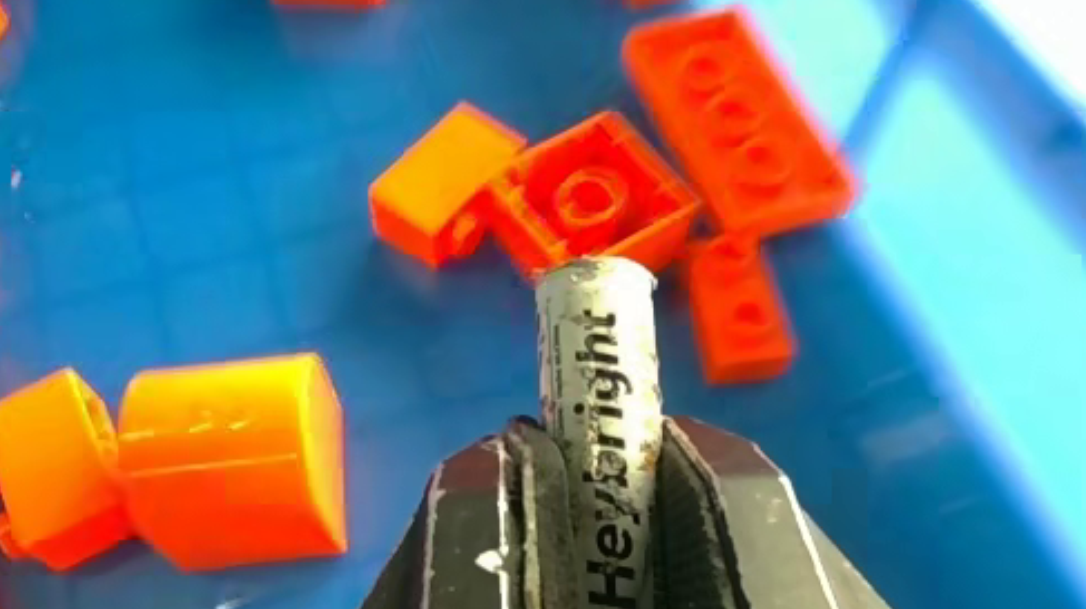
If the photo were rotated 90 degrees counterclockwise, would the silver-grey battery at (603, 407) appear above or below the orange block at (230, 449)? above
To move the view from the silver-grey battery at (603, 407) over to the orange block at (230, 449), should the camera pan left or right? left
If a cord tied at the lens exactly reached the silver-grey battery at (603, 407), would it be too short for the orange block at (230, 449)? yes
